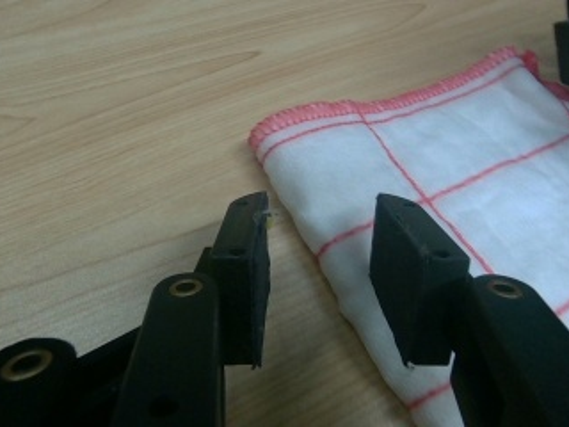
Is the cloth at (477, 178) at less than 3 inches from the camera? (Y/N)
N
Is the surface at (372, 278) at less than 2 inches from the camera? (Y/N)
N
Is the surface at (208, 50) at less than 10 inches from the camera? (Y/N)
Y
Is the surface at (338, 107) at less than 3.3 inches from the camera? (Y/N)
N
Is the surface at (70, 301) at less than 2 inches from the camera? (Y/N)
N
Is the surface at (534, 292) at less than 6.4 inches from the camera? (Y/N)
Y
